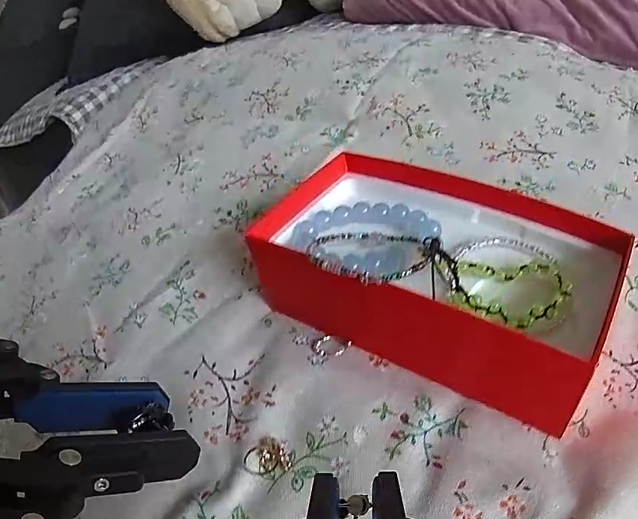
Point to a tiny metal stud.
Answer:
(356,505)

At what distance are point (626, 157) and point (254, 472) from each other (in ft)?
1.179

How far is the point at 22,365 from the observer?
0.146m

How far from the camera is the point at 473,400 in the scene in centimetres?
20.1

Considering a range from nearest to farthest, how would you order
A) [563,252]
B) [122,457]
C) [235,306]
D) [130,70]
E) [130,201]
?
[122,457]
[563,252]
[235,306]
[130,201]
[130,70]

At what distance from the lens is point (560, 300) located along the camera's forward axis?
0.185m

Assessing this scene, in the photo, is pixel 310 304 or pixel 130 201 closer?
pixel 310 304

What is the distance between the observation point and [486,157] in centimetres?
34.5

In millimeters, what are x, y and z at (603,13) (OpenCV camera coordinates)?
(357, -358, 470)

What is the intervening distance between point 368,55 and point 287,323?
35.3cm

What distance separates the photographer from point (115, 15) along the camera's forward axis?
833 mm

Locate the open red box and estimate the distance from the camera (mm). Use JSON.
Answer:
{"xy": [430, 345], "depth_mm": 198}

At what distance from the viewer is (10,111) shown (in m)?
1.080

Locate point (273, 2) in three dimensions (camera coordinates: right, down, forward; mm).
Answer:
(-85, -452, 712)

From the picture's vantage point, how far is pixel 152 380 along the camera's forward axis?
24.5cm

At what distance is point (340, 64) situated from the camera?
482 mm

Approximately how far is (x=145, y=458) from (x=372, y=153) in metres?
0.305

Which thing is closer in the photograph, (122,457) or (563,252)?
(122,457)

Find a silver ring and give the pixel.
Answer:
[328,347]

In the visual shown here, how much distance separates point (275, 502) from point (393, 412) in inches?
2.72

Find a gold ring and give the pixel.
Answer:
(269,457)
